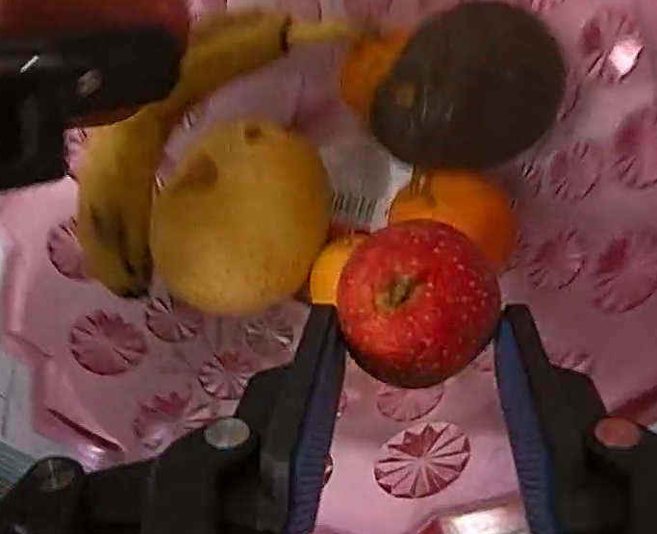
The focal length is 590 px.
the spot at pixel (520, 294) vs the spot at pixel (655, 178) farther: spot at pixel (520, 294)
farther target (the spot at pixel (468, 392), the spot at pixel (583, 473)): spot at pixel (468, 392)
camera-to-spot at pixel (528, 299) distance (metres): 0.190
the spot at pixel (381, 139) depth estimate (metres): 0.174
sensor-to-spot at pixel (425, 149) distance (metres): 0.170
